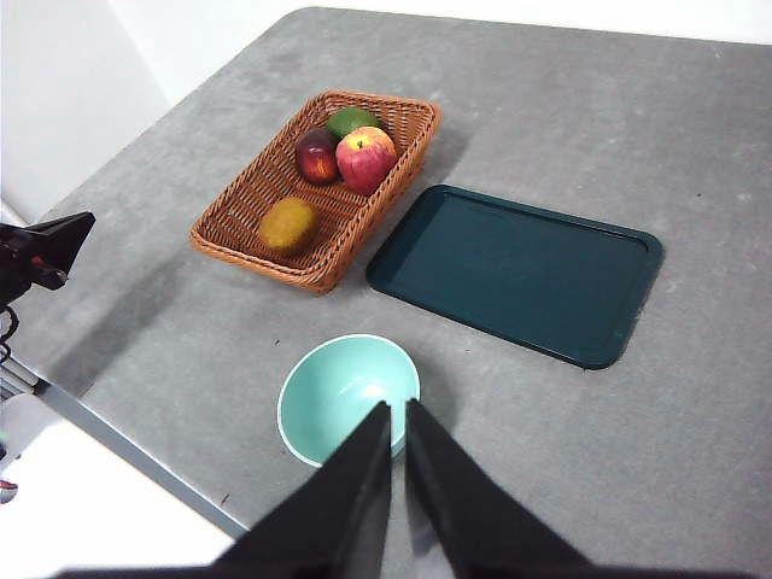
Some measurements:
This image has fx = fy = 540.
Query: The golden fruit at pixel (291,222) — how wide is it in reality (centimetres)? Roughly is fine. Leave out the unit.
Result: 7
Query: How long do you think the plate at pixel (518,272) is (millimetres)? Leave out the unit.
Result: 271
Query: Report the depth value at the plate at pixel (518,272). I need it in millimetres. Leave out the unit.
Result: 546
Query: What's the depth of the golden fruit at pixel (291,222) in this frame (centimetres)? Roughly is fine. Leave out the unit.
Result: 61
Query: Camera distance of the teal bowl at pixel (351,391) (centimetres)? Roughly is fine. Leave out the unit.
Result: 49
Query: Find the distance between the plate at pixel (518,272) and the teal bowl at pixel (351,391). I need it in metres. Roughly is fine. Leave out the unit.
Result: 0.20
